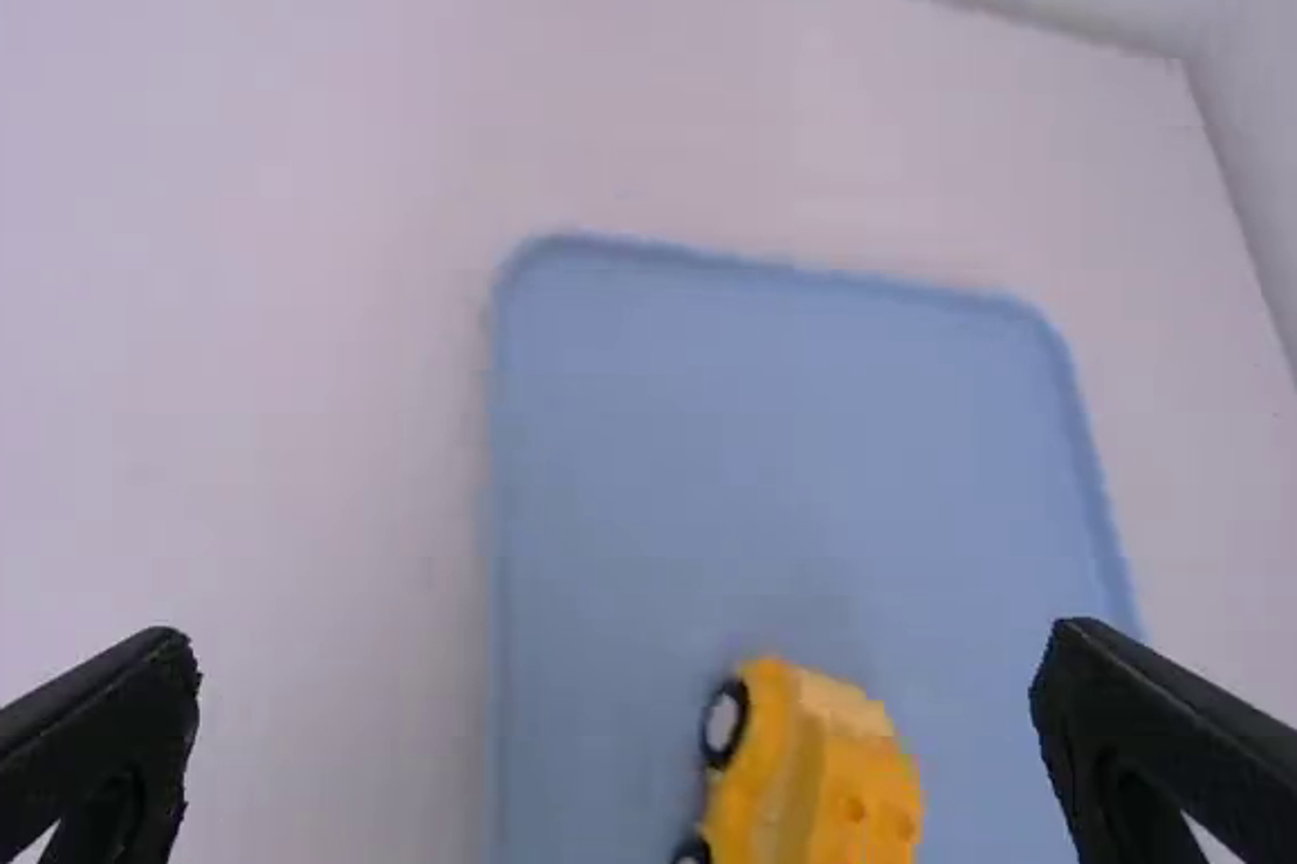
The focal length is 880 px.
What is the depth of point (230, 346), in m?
0.294
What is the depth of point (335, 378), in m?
0.302
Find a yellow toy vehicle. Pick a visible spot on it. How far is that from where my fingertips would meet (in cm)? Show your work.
Where the fingertips would meet: at (624, 674), depth: about 9.5 cm
Yellow toy vehicle: at (811, 791), depth: about 24.3 cm
Forward = object depth - fingertip depth = 24.3 - 9.5 = 14.8 cm
Right of the fingertips: about 5.3 cm
Down from the fingertips: about 8.7 cm
Total distance = sqrt(forward^2 + right^2 + down^2) = sqrt(14.8^2 + 5.3^2 + 8.7^2) = 18.0 cm
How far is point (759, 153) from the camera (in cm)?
41.0
